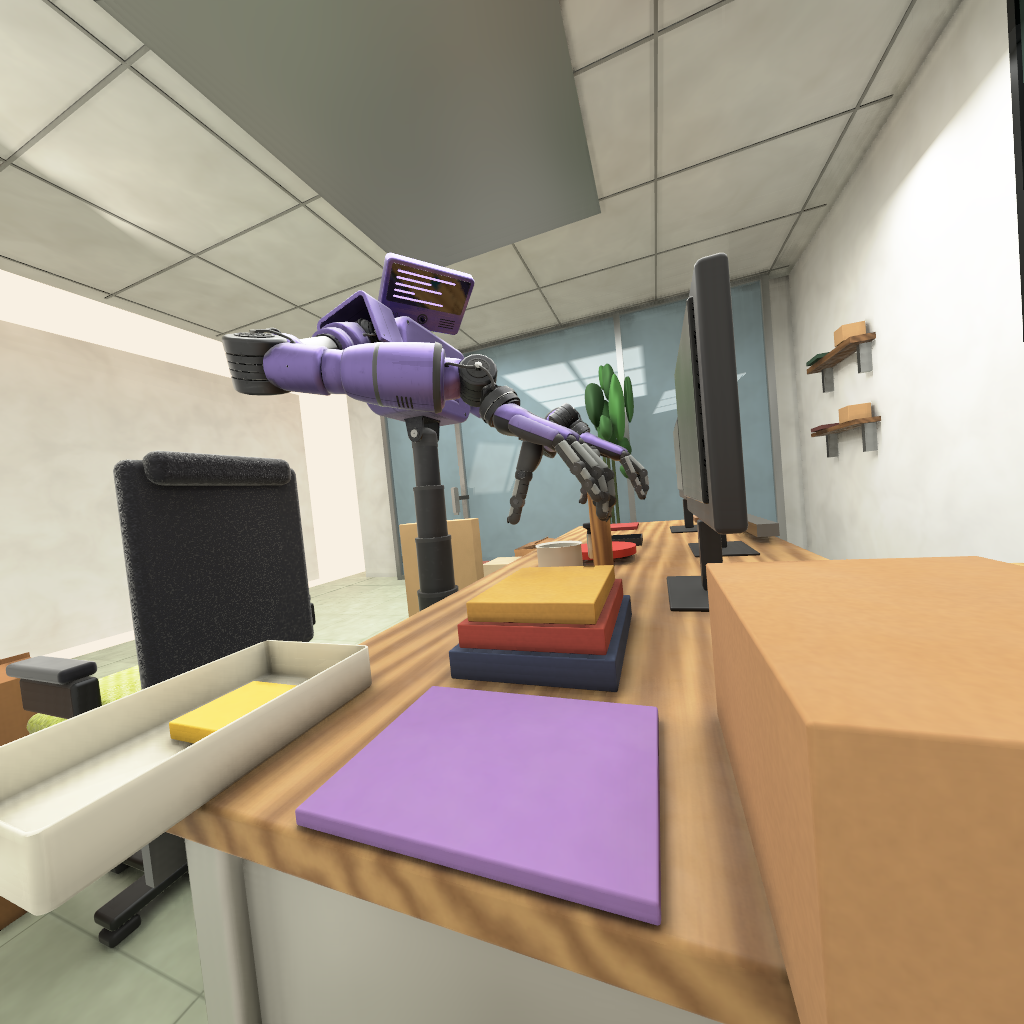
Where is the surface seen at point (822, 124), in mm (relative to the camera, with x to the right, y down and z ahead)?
(1709, -2132, 2134)

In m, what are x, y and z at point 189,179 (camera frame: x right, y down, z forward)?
(-1.747, -1.801, 2.101)

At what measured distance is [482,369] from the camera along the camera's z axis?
31.42 inches

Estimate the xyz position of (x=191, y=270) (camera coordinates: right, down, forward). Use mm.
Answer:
(-2347, -1769, 2841)

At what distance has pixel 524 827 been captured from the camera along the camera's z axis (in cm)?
23.8

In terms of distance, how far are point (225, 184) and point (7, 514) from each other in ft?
10.939

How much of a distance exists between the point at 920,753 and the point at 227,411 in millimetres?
6250

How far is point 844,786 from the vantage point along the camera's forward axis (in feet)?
0.365

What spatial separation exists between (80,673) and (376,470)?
492.9 cm

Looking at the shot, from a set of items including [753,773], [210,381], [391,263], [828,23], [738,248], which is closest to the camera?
[753,773]

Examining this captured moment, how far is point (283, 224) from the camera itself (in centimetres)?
248.4

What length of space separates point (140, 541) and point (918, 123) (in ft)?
11.818

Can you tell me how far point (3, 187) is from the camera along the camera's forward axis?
204.4 cm

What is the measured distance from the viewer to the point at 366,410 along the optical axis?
18.179 feet

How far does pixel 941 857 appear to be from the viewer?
0.105m

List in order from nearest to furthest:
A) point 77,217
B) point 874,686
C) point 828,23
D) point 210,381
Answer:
1. point 874,686
2. point 828,23
3. point 77,217
4. point 210,381

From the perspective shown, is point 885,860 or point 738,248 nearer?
point 885,860

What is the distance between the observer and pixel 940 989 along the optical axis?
0.350ft

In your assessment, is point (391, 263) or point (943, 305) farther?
point (943, 305)

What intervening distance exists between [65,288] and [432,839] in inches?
182.71

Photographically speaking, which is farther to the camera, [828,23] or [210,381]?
[210,381]

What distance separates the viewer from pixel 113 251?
101.47 inches

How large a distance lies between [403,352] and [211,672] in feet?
2.014
